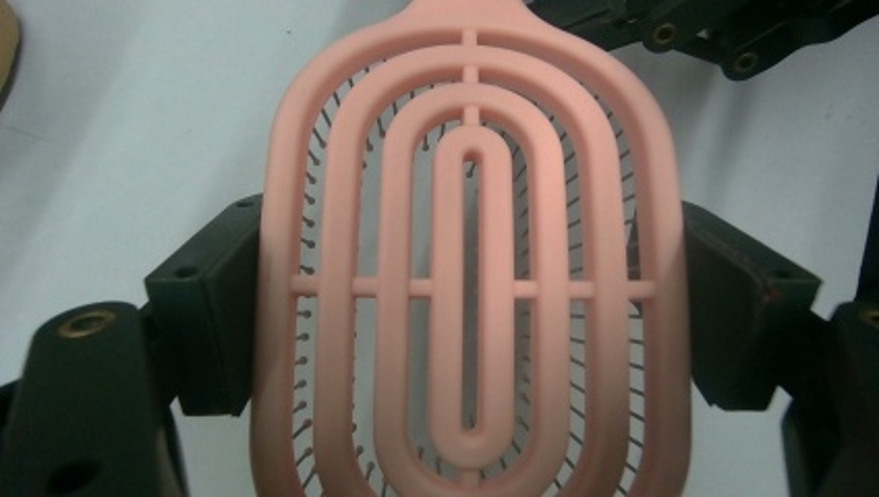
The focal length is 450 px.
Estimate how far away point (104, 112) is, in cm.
15.5
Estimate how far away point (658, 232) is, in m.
0.082
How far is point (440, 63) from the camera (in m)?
0.083
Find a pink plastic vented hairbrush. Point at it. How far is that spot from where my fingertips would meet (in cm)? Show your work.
Where the fingertips would meet: at (459, 229), depth: about 10.8 cm
Pink plastic vented hairbrush: at (492, 330), depth: about 7.5 cm
Forward = object depth - fingertip depth = 7.5 - 10.8 = -3.3 cm
Right of the fingertips: about 0.4 cm
Down from the fingertips: about 1.8 cm
Straight-line distance = sqrt(forward^2 + right^2 + down^2) = sqrt((-3.3)^2 + 0.4^2 + 1.8^2) = 3.8 cm
